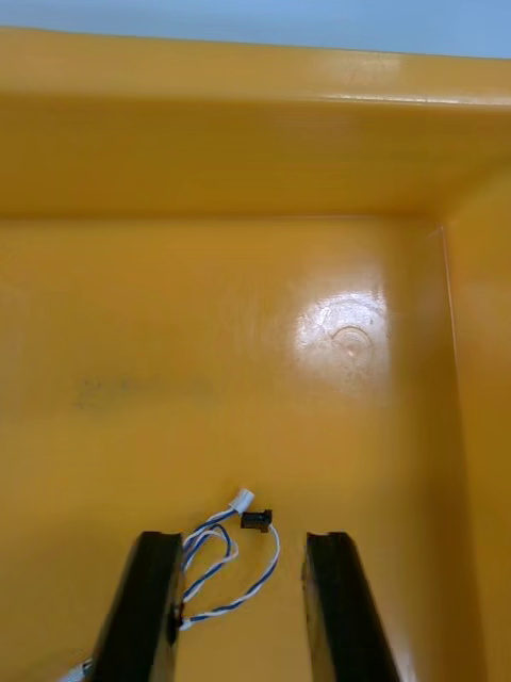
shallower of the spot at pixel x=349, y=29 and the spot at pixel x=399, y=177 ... The spot at pixel x=399, y=177.
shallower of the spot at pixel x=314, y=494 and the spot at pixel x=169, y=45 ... The spot at pixel x=169, y=45.
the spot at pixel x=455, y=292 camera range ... 18 cm.
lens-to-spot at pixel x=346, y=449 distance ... 16 cm.
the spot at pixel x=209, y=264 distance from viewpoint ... 16 cm.
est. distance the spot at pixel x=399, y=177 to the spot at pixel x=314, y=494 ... 12 cm.
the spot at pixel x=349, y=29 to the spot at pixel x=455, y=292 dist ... 12 cm.
